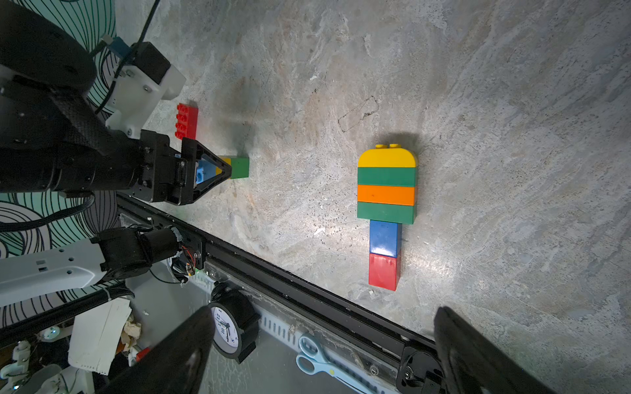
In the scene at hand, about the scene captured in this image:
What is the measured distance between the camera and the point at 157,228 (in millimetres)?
531

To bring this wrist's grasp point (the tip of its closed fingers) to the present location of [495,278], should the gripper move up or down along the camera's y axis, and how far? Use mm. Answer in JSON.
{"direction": "down", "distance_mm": 33}

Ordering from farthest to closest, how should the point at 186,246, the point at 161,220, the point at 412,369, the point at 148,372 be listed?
the point at 161,220, the point at 186,246, the point at 412,369, the point at 148,372

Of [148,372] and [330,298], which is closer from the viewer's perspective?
[148,372]

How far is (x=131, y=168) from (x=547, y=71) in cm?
40.3

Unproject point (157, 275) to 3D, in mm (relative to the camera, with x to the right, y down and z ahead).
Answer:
(-435, 200, 591)

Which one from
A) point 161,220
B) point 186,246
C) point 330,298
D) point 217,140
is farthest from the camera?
point 161,220

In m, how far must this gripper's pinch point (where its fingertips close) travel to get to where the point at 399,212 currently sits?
0.17

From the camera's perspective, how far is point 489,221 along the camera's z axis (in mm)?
232

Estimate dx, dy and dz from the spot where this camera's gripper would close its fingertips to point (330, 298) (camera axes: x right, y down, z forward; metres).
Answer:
(0.014, 0.098, 0.245)

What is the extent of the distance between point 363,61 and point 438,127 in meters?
0.12

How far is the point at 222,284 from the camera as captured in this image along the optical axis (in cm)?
45.4

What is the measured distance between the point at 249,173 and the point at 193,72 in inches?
8.80

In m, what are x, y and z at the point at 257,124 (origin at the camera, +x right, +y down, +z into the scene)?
(-0.104, -0.108, 0.365)

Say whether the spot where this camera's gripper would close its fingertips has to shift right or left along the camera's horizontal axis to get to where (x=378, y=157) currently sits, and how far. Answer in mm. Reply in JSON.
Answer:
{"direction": "right", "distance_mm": 64}

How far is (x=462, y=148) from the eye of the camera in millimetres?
236

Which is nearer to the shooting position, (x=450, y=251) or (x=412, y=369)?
(x=450, y=251)

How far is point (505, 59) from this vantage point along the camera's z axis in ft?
0.69

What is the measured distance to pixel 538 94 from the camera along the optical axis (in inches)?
7.98

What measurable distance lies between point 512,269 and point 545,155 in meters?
0.11

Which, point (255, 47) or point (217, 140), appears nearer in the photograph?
point (255, 47)

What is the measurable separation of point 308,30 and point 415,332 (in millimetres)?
398

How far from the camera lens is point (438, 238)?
0.844 feet

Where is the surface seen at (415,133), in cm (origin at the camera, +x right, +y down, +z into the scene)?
(10.9, -6.5, 25.5)

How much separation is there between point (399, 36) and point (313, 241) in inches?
10.68

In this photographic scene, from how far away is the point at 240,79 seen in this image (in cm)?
37.1

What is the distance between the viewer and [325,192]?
321mm
